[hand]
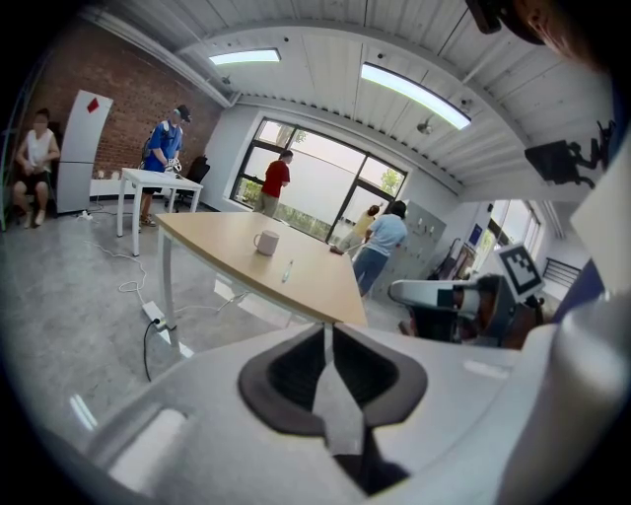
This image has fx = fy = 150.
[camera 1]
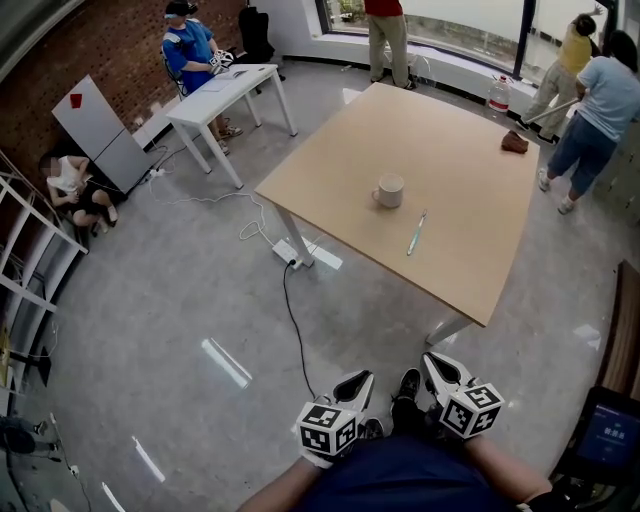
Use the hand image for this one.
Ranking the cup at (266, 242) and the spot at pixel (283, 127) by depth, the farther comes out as the spot at pixel (283, 127).
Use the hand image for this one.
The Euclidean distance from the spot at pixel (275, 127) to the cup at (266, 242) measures 350 cm.
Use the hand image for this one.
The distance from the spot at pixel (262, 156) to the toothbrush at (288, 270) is 334 cm.
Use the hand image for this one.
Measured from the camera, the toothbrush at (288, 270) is 58 cm away.
